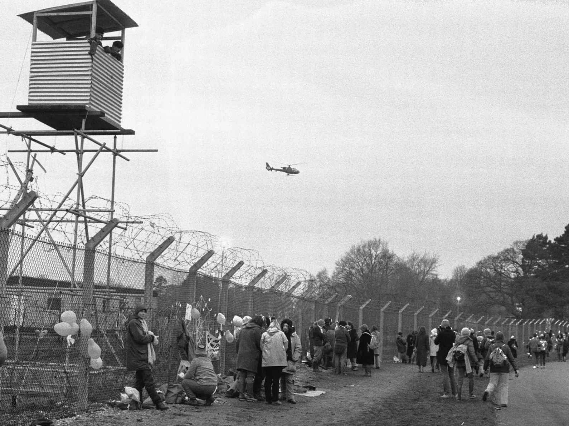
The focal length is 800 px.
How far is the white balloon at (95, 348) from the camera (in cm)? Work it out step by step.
Opposite edges: (91, 338), (91, 358)
True size: about 26.3 cm
Apparent size = 358 - 338 = 20 px
Depth = focal length * true size / apparent size = 800 * 26.3 / 20 = 1052.0 cm
